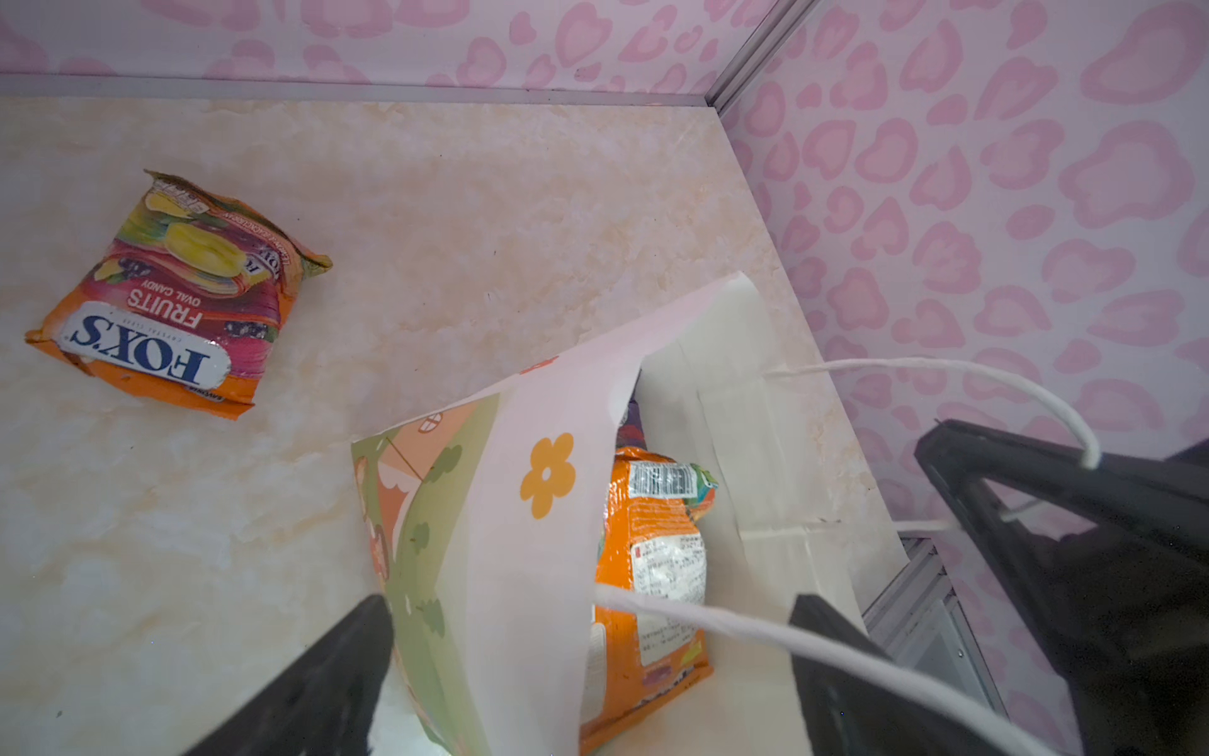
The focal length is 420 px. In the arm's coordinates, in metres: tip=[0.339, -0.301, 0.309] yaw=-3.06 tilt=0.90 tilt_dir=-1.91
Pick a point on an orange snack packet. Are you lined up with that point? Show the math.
Orange snack packet: at (170, 321)
Where the gripper would land, going straight down: (430, 555)
Error right in the image ≈ -0.179 m
Error up in the image ≈ 0.137 m
Image right, in the arm's axes = (cos(yaw), sin(yaw)) = (cos(-3.06), sin(-3.06)) = (-0.997, -0.082)
Image up, in the arm's axes = (-sin(yaw), cos(yaw)) = (0.082, -0.997)
Move = error right * image right + error up * image up = -0.179 * (-0.997, -0.082) + 0.137 * (0.082, -0.997) = (0.190, -0.122) m
Target = tip + move = (0.339, -0.301) + (0.190, -0.122) = (0.529, -0.423) m
Length of the move = sqrt(0.190^2 + (-0.122)^2) = 0.226 m
Lined up (within 0.02 m)? 0.226 >= 0.02, so no
